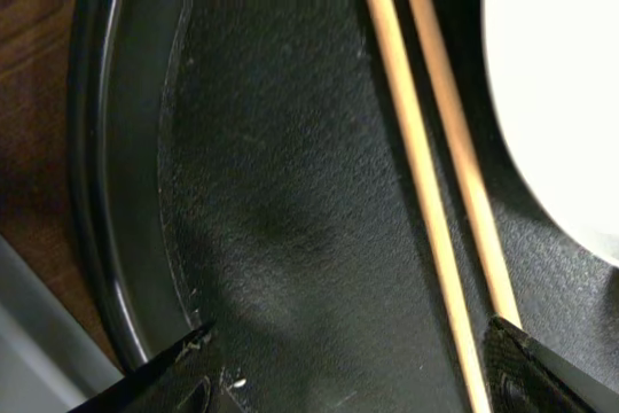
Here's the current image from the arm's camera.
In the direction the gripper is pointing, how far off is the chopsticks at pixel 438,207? 42 mm
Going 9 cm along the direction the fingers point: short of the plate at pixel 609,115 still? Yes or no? No
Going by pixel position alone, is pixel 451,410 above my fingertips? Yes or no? No
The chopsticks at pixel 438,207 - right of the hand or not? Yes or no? Yes
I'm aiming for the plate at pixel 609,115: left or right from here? Right
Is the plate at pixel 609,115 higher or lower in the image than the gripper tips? Higher
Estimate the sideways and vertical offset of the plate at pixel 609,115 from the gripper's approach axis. 84 mm right, then 46 mm up
